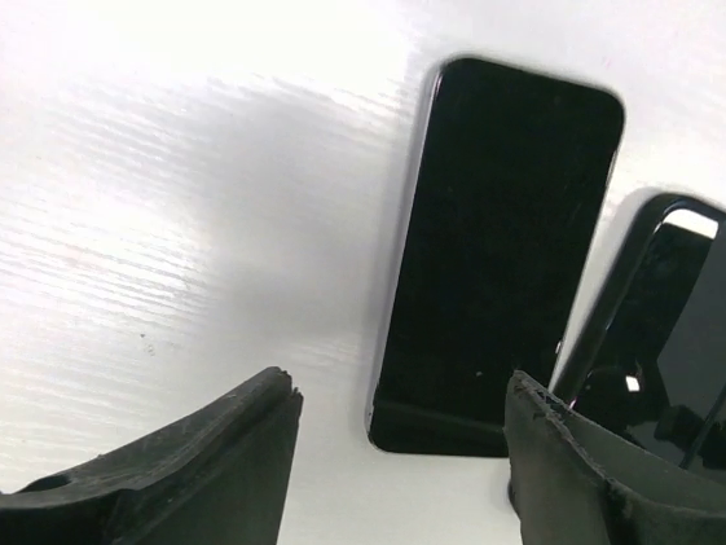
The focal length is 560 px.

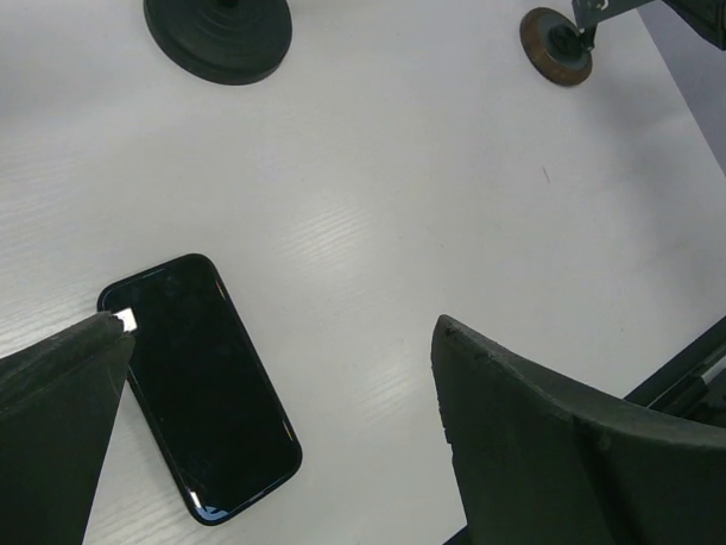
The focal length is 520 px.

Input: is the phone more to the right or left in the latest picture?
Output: left
